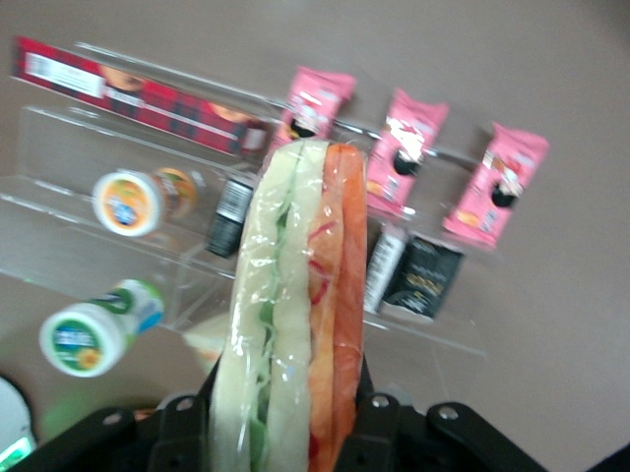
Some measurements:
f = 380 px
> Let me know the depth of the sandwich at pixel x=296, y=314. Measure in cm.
Close to 12.7 centimetres.
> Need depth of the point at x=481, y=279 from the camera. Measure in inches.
18.6 inches from the camera.
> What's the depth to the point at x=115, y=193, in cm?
The camera is 31.9 centimetres from the point at x=115, y=193.
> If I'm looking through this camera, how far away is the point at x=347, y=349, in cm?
The point at x=347, y=349 sits about 12.5 centimetres away.
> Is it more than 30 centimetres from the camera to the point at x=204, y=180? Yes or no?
Yes.
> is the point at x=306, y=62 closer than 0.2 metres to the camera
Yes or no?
No.
